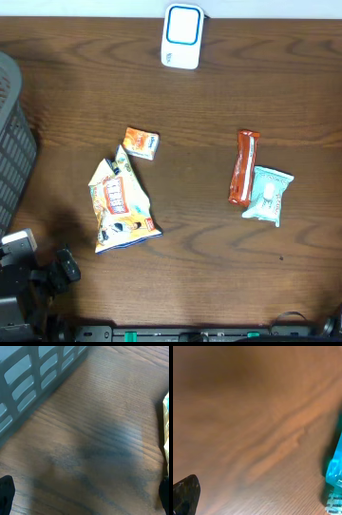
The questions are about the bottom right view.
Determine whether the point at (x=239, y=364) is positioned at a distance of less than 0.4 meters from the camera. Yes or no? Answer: Yes.
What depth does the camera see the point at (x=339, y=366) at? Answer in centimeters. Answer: It's roughly 27.5 centimeters from the lens.
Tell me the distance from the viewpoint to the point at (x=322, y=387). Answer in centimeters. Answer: 26.0 centimeters or so.
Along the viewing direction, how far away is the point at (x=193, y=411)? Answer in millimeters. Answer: The camera is 203 millimeters from the point at (x=193, y=411).
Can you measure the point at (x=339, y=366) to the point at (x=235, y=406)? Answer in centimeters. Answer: Looks like 21.6 centimeters.
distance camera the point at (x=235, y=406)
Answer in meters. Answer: 0.217 meters, roughly.
